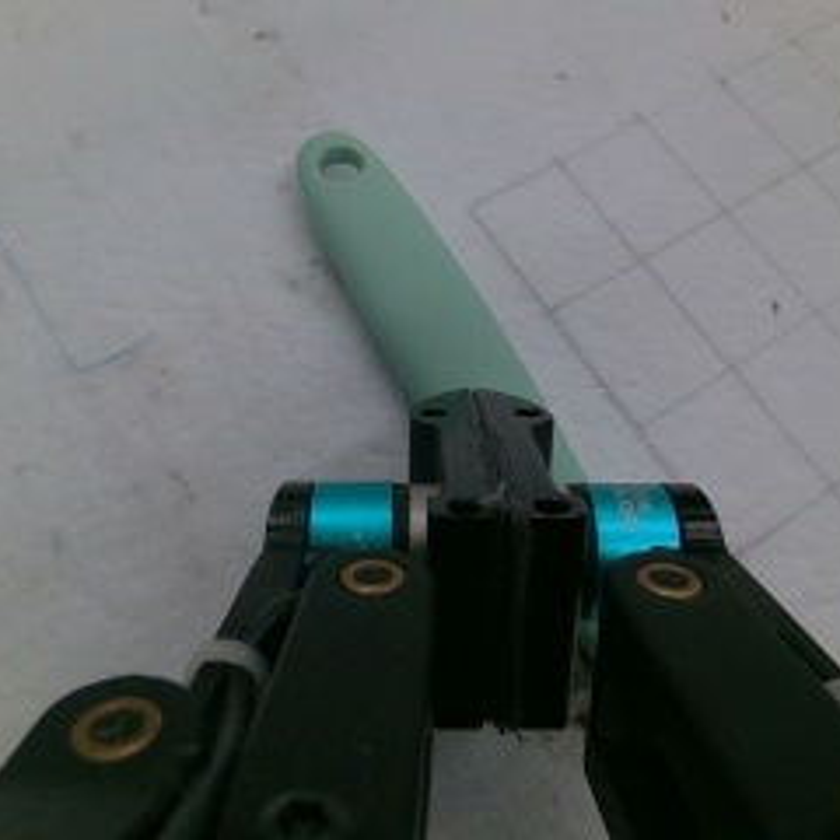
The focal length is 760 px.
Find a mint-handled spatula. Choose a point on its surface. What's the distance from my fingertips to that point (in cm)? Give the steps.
Where the fingertips would meet: pixel (464, 469), depth ≈ 11.4 cm
Mint-handled spatula: pixel (432, 323), depth ≈ 10.2 cm
Ahead = object depth - fingertip depth = 10.2 - 11.4 = -1.2 cm
Right of the fingertips ≈ -0.5 cm
Down from the fingertips ≈ -2.0 cm
Straight-line distance = sqrt(ahead^2 + right^2 + down^2) = sqrt((-1.2)^2 + (-0.5)^2 + (-2.0)^2) = 2.4 cm
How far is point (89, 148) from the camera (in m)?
0.13
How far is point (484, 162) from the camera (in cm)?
13.5
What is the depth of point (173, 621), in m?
0.10
